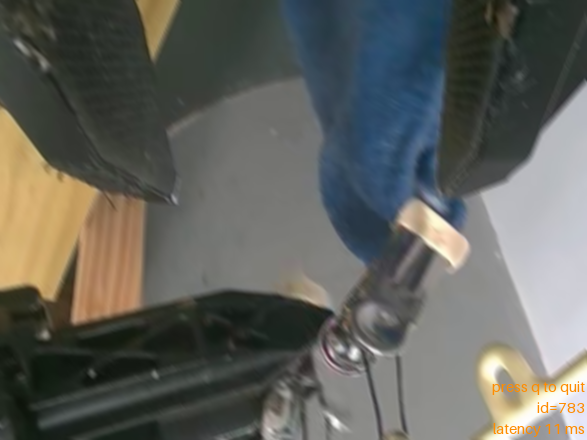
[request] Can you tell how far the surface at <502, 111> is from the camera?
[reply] 68 millimetres
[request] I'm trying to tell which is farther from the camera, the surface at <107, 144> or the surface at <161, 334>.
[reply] The surface at <161, 334>
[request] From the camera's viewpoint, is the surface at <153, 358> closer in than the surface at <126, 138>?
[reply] No
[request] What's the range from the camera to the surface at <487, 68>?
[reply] 66 millimetres
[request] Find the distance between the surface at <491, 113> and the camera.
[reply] 69 millimetres
